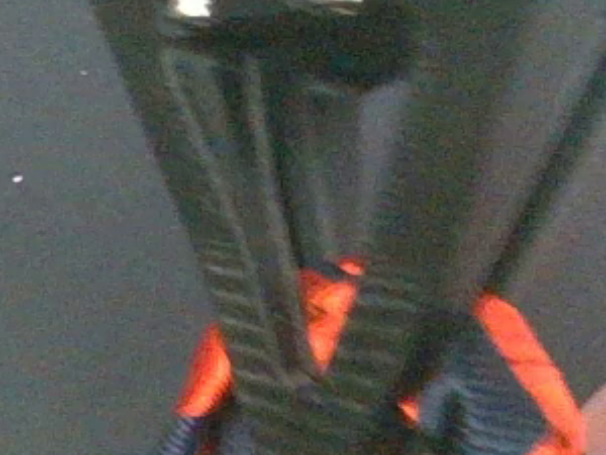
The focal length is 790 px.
> Say whether the spot at (312, 336) is located less than 0.25 metres from the camera that shot this.
Yes
> How far is the spot at (332, 433) from me, looking through this camera? A rough figure will do.
About 0.10 metres
> So how far away from us is the spot at (219, 122) in this picture? A rough figure will do.
About 0.10 metres
